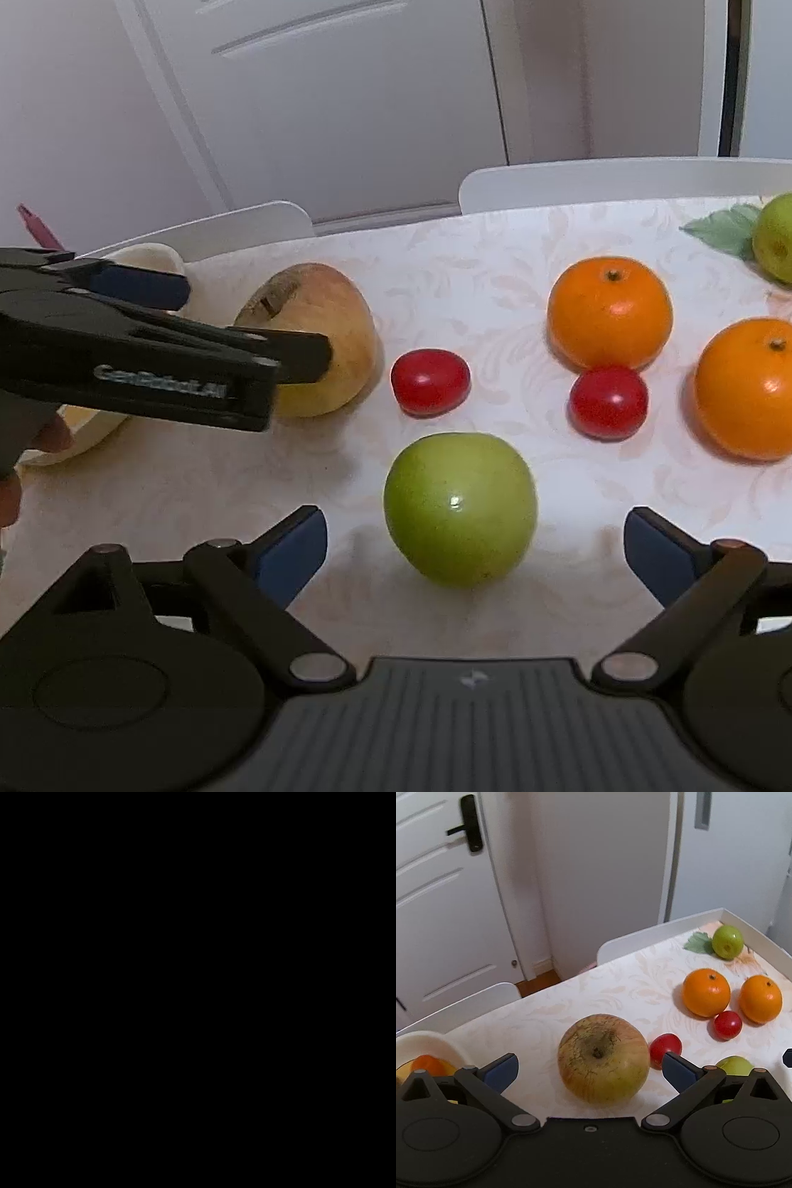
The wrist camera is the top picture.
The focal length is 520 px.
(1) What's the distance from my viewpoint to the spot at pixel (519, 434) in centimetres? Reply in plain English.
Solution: From the viewpoint of this photo, the spot at pixel (519, 434) is 23.0 centimeters away.
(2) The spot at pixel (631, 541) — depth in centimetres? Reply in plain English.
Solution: The camera sees the spot at pixel (631, 541) at a depth of 12.2 centimeters.
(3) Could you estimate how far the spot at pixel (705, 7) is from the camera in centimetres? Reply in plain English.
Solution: Relative to the camera, the spot at pixel (705, 7) sits at a depth of 23.5 centimeters.
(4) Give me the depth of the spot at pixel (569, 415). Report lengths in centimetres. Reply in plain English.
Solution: From the viewpoint of this photo, the spot at pixel (569, 415) is 22.8 centimeters away.
